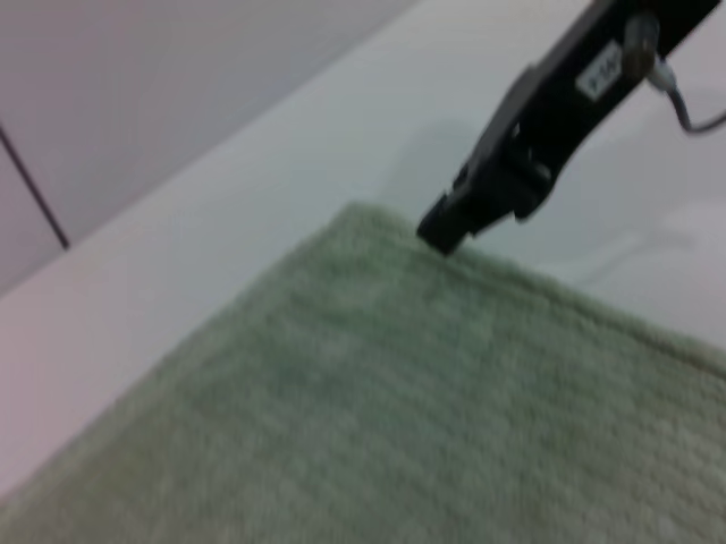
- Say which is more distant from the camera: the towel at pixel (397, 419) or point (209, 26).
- Point (209, 26)
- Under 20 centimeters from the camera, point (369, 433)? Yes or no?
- No
